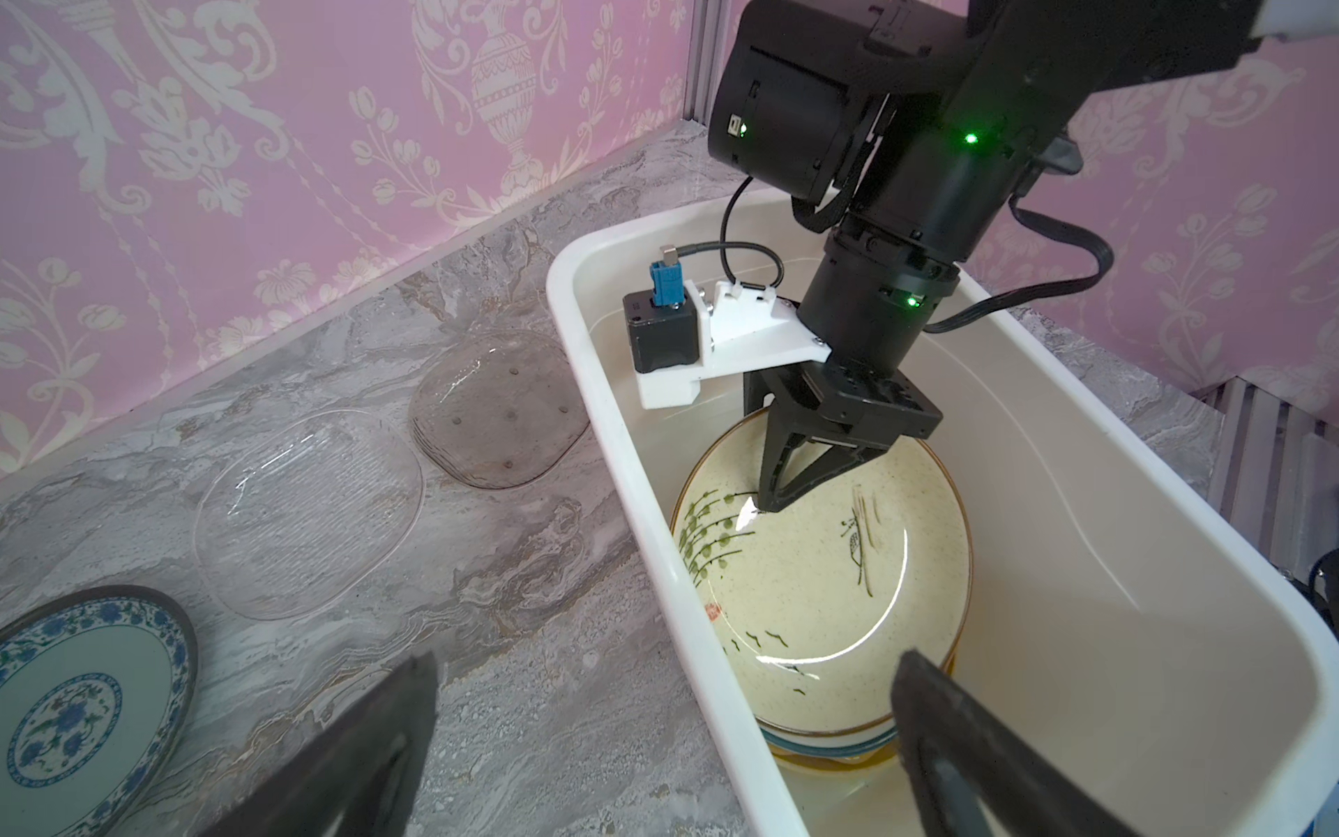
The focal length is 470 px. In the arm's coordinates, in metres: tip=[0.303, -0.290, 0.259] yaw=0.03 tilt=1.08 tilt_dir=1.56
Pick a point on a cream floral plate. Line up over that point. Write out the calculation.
Cream floral plate: pixel (819, 579)
Spot straight below the gripper: (636, 736)
Error right in the image ≈ 0.105 m
Error up in the image ≈ 0.072 m
Image right, in the arm's axes = (cos(yaw), sin(yaw)) = (cos(0.03), sin(0.03)) = (1.000, 0.030)
Image up, in the arm's axes = (-sin(yaw), cos(yaw)) = (-0.030, 1.000)
Move = error right * image right + error up * image up = 0.105 * (1.000, 0.030) + 0.072 * (-0.030, 1.000) = (0.103, 0.075) m
Target = tip + move = (0.303, -0.290) + (0.103, 0.075) = (0.406, -0.215) m
Distance to move = sqrt(0.103^2 + 0.075^2) = 0.127 m
Lined up already (within 0.02 m)? 0.127 >= 0.02, so no
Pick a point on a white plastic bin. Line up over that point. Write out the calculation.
White plastic bin: pixel (616, 435)
Spot straight below the gripper: (636, 736)
Error right in the image ≈ -0.016 m
Error up in the image ≈ 0.096 m
Image right, in the arm's axes = (cos(yaw), sin(yaw)) = (cos(0.03), sin(0.03)) = (1.000, 0.030)
Image up, in the arm's axes = (-sin(yaw), cos(yaw)) = (-0.030, 1.000)
Move = error right * image right + error up * image up = -0.016 * (1.000, 0.030) + 0.096 * (-0.030, 1.000) = (-0.019, 0.096) m
Target = tip + move = (0.303, -0.290) + (-0.019, 0.096) = (0.284, -0.194) m
Distance to move = sqrt((-0.019)^2 + 0.096^2) = 0.098 m
Lined up already (within 0.02 m)? 0.098 >= 0.02, so no
